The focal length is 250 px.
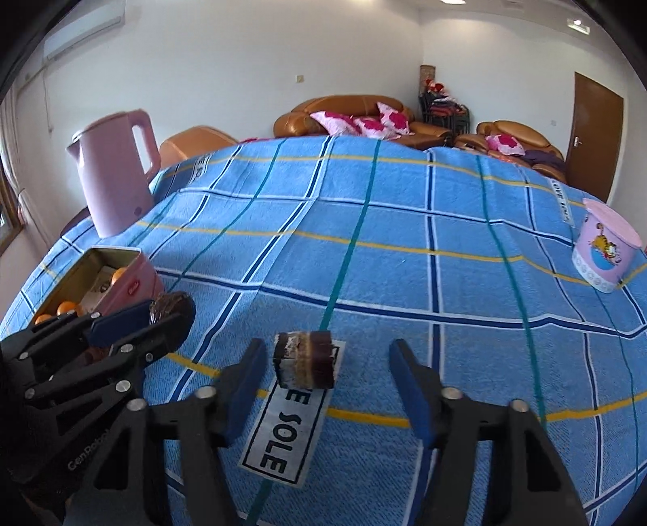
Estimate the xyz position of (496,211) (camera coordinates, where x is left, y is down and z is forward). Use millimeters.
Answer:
(-219, -86, 258)

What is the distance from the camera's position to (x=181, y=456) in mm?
44

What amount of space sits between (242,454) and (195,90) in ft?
8.007

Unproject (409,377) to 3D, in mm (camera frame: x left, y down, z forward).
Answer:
(-31, 38, 85)

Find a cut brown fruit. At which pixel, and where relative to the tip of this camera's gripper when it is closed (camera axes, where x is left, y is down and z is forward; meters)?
(305,359), offset (0.012, 0.003, -0.012)

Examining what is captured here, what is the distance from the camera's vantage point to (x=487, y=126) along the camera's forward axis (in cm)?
245.3

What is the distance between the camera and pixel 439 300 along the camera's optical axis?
175 millimetres

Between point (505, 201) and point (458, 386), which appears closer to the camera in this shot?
point (458, 386)

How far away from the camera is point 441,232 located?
0.789ft

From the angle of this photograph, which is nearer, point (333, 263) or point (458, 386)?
point (458, 386)

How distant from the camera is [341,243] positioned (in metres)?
0.236

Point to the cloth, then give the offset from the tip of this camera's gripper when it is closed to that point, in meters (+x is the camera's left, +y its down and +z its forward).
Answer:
[404, 251], offset (-0.071, -0.061, 0.093)

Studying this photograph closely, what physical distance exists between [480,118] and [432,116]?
823mm

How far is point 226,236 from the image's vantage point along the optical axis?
265 mm

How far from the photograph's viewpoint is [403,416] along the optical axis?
0.116m

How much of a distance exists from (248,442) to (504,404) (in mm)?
151

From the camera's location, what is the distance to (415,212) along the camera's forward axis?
0.893 ft

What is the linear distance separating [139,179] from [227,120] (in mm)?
2046

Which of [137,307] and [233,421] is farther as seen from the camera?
[137,307]
